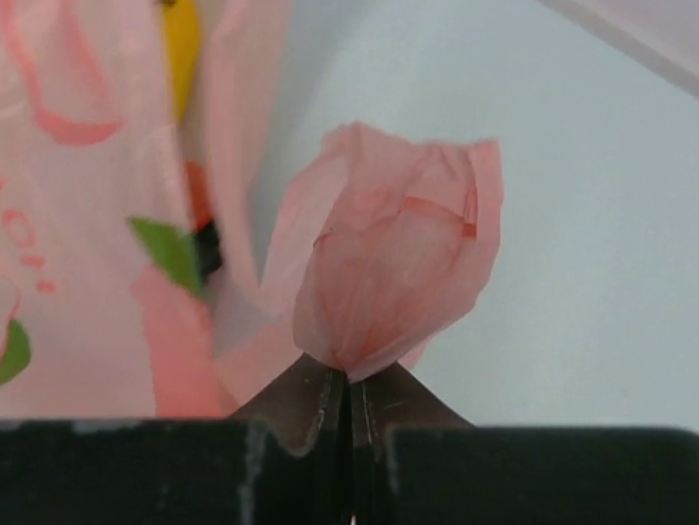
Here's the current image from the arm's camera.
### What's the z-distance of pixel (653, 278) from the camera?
Approximately 18.7 in.

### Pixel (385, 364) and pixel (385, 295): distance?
Approximately 0.6 in.

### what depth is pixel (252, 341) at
Approximately 15.3 in.

